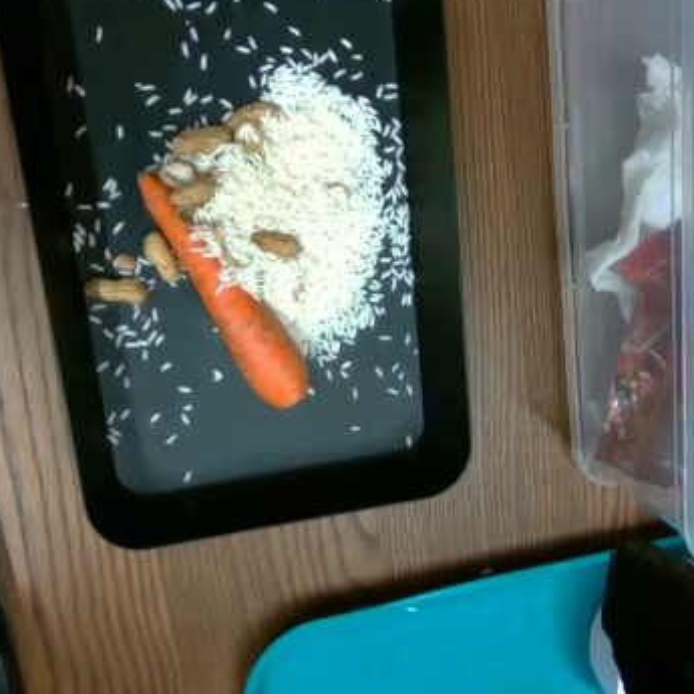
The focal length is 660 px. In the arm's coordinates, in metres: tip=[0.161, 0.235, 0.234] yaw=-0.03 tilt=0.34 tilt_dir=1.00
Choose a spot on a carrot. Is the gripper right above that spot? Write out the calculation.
Carrot: at (266, 355)
Where the gripper would land: (209, 324)
Gap right in the image ~ 0.026 m
Gap up in the image ~ -0.012 m
Image right, in the arm's axes = (cos(yaw), sin(yaw)) = (cos(-0.03), sin(-0.03)) = (1.000, -0.030)
Image up, in the arm's axes = (-sin(yaw), cos(yaw)) = (0.030, 1.000)
Move = gap right * image right + gap up * image up = 0.026 * (1.000, -0.030) + (-0.012) * (0.030, 1.000) = (0.026, -0.013) m
Target = tip + move = (0.161, 0.235) + (0.026, -0.013) = (0.187, 0.222) m
Distance to move = sqrt(0.026**2 + (-0.013)**2) = 0.029 m
Lined up (within 0.02 m)? 0.029 >= 0.02, so no
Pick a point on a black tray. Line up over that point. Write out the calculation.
Black tray: at (369, 445)
Where the gripper would land: (209, 324)
Gap right in the image ~ 0.086 m
Gap up in the image ~ -0.067 m
Image right, in the arm's axes = (cos(yaw), sin(yaw)) = (cos(-0.03), sin(-0.03)) = (1.000, -0.030)
Image up, in the arm's axes = (-sin(yaw), cos(yaw)) = (0.030, 1.000)
Move = gap right * image right + gap up * image up = 0.086 * (1.000, -0.030) + (-0.067) * (0.030, 1.000) = (0.084, -0.070) m
Target = tip + move = (0.161, 0.235) + (0.084, -0.070) = (0.245, 0.165) m
Distance to move = sqrt(0.084**2 + (-0.070)**2) = 0.109 m
Lined up before moving (within 0.02 m)? 0.109 >= 0.02, so no
